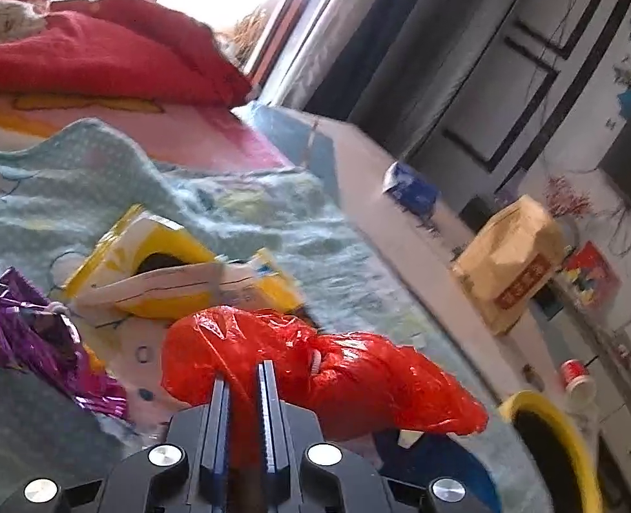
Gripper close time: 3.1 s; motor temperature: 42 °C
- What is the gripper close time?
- The gripper close time is 3.1 s.
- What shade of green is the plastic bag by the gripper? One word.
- Red
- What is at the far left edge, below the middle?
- It is a shiny purple wrapper.
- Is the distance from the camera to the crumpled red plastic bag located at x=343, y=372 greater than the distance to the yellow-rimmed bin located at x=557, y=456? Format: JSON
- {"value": false}
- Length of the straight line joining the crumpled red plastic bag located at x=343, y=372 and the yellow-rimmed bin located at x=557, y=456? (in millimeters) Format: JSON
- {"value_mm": 584}
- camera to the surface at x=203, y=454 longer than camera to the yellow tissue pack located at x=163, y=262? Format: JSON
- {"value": false}
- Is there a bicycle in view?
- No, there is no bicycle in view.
